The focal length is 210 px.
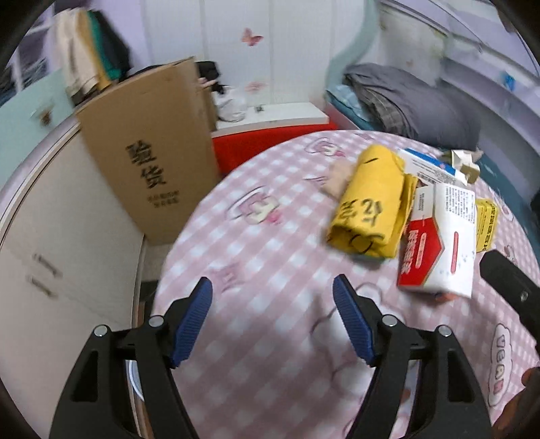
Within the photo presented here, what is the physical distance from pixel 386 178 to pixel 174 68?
0.638m

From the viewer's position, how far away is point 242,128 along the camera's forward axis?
1.048 metres

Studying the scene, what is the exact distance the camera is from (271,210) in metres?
0.203

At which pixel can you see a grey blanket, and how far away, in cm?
(415, 101), 70.6 cm

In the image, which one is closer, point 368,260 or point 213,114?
point 368,260

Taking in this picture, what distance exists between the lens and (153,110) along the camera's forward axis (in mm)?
516

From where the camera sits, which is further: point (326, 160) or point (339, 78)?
point (339, 78)

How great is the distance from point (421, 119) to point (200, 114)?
101.0cm

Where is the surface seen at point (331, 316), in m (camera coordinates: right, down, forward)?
(0.044, 0.066, 0.137)

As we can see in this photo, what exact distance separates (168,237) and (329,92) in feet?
4.484

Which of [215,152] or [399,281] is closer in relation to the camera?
[399,281]

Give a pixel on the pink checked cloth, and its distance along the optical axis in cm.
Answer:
(270, 236), 18.4 cm

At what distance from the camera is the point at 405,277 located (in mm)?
140

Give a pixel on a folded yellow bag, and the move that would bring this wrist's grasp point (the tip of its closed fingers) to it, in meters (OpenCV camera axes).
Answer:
(371,209), offset (0.072, -0.046, 0.007)

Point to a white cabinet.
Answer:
[61, 220]

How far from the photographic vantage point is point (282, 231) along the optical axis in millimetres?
187

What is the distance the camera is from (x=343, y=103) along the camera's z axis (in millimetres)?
1098

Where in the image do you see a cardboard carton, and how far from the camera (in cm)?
[152, 149], 62.5 cm

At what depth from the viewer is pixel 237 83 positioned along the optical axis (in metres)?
1.087

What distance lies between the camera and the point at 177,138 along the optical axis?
0.629m

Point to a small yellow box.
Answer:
[486,226]

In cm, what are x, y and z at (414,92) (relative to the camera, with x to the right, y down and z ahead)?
(76.1, -70.8, 73.5)

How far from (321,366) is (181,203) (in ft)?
2.892
